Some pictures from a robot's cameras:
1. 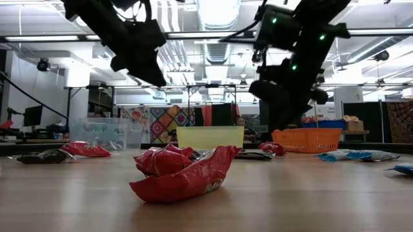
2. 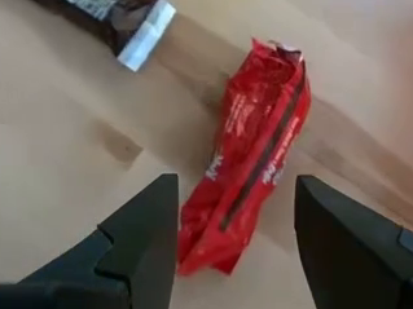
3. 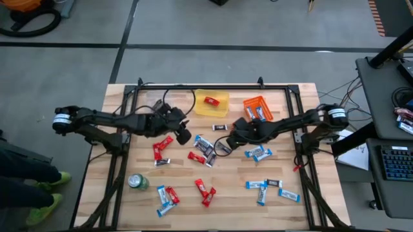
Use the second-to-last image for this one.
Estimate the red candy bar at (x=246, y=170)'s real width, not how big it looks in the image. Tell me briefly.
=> The span of the red candy bar at (x=246, y=170) from edge to edge is 23 millimetres.
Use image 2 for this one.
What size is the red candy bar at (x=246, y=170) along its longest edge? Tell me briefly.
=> The longest side of the red candy bar at (x=246, y=170) is approximately 81 millimetres.
